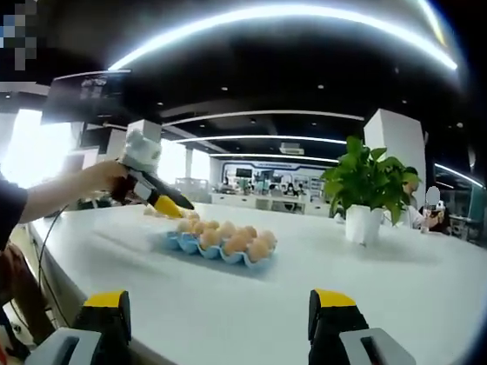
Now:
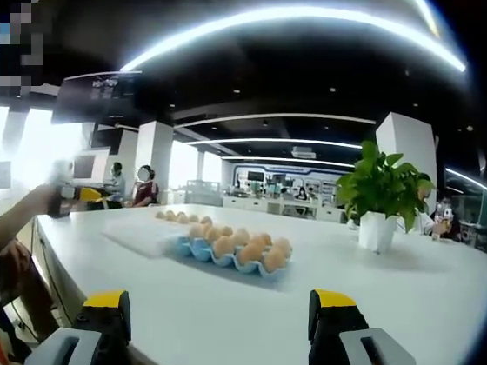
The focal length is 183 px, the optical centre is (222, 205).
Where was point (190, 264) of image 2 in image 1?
[180, 257]
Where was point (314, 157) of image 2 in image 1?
[302, 153]
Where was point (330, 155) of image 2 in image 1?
[318, 151]
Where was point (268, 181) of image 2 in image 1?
[256, 177]
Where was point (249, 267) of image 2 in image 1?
[234, 257]
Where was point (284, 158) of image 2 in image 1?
[273, 155]
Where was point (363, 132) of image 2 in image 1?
[351, 129]
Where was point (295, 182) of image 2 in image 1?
[283, 179]
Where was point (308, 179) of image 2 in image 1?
[296, 175]
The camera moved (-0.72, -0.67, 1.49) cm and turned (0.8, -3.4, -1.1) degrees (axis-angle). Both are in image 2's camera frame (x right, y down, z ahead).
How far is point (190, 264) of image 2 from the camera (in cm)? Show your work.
Same point in image 1: (180, 257)
Lens distortion: small
Corrected for the turn = (180, 257) rotated by (-0.8, 3.4, 1.1) degrees = (190, 258)
Parallax in y = 258 - 264 = -6 px, too small to triangulate
Depth by eye ≈ 34.2 cm
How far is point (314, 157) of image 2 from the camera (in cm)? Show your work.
Same point in image 1: (302, 153)
Lens distortion: too large to triangulate
Depth by eye ≈ 520.9 cm
